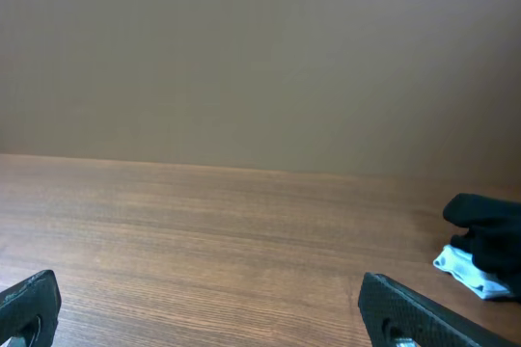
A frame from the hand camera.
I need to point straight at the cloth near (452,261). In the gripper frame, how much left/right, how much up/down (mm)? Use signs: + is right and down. 274, 173
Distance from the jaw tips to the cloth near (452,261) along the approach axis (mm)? 216
